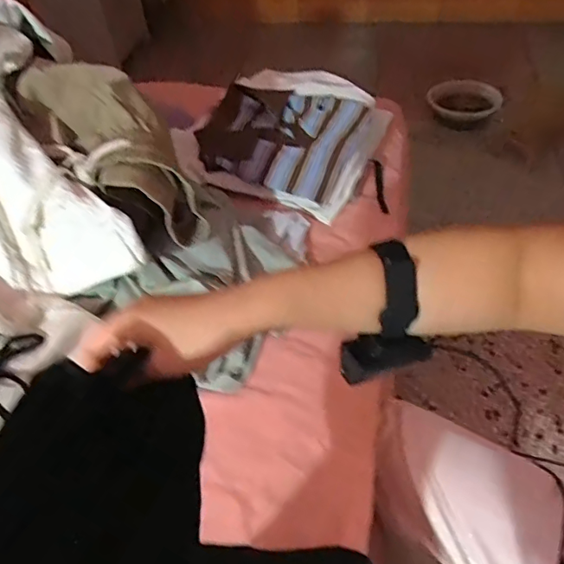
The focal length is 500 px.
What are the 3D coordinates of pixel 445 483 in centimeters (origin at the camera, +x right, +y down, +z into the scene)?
(19.0, 23.6, 58.7)

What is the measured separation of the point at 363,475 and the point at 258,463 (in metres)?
0.123

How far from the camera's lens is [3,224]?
0.661 metres

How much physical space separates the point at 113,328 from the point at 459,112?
1.501 meters

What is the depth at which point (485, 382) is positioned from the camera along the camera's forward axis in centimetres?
117.4

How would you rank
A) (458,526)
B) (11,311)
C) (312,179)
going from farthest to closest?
1. (312,179)
2. (11,311)
3. (458,526)

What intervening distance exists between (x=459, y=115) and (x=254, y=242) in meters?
1.100

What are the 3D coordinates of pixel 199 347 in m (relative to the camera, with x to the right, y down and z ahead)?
(-0.055, 0.043, 0.333)

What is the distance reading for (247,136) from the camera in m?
0.840

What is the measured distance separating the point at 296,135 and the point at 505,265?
23.21 inches

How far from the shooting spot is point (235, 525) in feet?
1.777

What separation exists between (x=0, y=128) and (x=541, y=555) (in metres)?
0.773

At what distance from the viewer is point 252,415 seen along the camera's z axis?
2.032 feet

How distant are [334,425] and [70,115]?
54.0cm

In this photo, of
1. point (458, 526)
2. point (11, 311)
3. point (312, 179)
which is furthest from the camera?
point (312, 179)

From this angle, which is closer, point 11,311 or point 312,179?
point 11,311

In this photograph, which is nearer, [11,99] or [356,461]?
[356,461]

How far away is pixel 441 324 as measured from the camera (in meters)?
0.370

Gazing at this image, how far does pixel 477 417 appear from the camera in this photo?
1143 millimetres

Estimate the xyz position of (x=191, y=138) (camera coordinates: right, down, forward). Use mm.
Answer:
(-154, -244, 857)

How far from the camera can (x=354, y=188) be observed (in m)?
0.830

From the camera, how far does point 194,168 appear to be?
0.868 m

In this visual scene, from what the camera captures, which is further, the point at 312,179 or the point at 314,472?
the point at 312,179
